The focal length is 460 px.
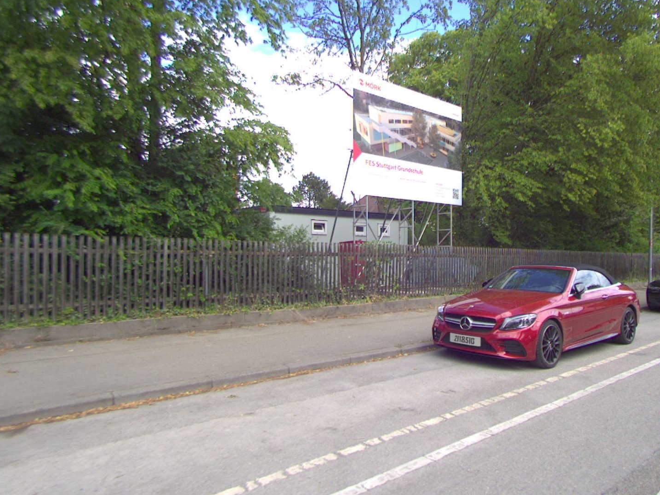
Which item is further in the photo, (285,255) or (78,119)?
(285,255)

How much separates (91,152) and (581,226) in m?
17.3

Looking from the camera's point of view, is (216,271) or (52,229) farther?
(216,271)

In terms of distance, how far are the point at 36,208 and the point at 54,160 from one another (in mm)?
880

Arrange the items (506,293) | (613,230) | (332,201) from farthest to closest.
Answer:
(332,201)
(613,230)
(506,293)

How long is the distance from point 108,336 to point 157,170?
2811 millimetres

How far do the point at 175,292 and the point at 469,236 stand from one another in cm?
1364

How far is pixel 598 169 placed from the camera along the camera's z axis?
46.8 ft

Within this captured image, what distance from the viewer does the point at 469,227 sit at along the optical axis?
61.4 feet

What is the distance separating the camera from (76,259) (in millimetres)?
7758

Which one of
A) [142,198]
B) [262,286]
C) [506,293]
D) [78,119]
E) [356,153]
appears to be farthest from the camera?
[356,153]

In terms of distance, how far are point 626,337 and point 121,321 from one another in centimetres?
837

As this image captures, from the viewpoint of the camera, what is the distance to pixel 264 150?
8470mm

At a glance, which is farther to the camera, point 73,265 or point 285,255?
point 285,255

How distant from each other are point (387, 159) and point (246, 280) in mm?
5557

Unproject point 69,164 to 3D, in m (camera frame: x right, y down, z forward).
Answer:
(-3.76, -1.15, 6.97)

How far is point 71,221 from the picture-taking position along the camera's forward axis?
291 inches

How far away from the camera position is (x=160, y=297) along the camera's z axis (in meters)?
7.64

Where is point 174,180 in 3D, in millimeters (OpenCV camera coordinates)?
(-2649, -1102, 8093)

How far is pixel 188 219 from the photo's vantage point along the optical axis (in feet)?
26.3

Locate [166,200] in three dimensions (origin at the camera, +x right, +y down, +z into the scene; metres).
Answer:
(-2.70, -0.76, 7.84)

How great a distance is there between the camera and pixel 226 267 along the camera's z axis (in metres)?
8.28

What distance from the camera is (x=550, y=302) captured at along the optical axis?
6215mm
